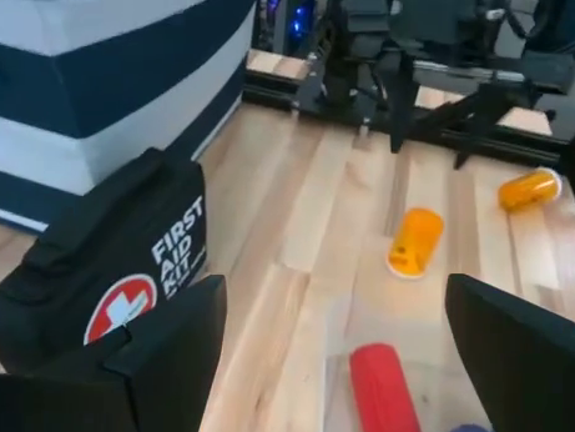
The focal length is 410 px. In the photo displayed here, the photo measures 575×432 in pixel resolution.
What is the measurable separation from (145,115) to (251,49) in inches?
20.62

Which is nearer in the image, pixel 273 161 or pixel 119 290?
pixel 119 290

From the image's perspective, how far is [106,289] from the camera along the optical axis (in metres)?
0.254

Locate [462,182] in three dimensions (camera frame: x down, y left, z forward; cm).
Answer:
(-4.7, -24.8, 56.2)

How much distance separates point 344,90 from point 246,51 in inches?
6.09

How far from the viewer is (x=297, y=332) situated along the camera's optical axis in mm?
374

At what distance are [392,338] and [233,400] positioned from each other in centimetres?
15.4

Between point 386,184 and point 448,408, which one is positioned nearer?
point 448,408

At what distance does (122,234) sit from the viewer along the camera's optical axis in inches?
10.60

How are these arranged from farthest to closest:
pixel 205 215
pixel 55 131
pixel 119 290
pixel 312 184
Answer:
pixel 312 184, pixel 205 215, pixel 55 131, pixel 119 290

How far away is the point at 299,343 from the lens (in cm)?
36.6

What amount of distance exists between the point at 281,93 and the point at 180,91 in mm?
315

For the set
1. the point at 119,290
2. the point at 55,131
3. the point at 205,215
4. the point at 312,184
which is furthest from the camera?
the point at 312,184

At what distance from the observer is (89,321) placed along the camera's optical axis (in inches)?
9.72

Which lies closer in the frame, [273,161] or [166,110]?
[166,110]

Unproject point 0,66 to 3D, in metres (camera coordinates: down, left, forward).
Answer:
(-0.096, 0.185, 0.268)

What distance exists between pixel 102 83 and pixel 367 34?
36.2 centimetres

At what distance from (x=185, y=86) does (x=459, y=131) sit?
431mm

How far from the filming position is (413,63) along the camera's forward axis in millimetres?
349

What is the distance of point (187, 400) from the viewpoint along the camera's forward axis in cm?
7.9

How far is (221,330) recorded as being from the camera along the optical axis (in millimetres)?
100

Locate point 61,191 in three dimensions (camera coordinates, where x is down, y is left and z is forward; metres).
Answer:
(-0.021, 0.195, 0.357)

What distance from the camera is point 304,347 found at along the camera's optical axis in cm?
36.3
